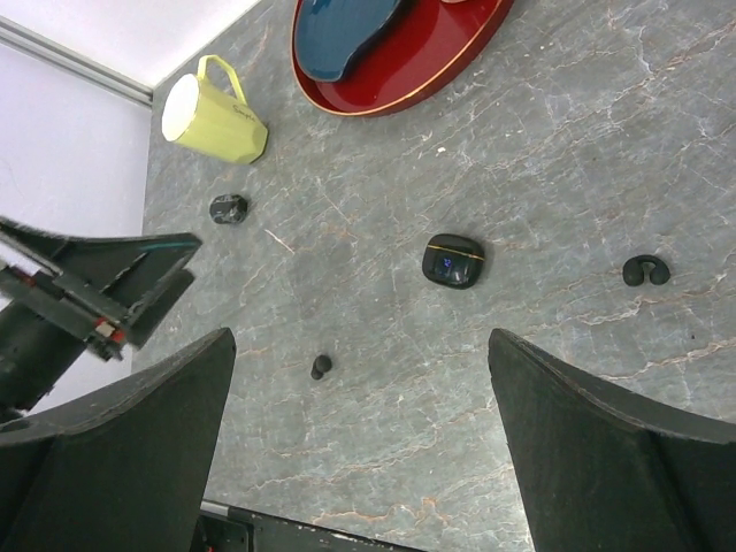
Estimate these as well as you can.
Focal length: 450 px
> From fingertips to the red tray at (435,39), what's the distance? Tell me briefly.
39.6 cm from the fingertips.
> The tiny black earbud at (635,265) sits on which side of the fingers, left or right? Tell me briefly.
Right!
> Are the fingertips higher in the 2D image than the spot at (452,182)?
No.
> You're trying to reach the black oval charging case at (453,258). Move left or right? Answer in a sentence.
The answer is right.
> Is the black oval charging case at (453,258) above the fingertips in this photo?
Yes.
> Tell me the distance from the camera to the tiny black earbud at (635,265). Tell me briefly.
30.0 cm or so.
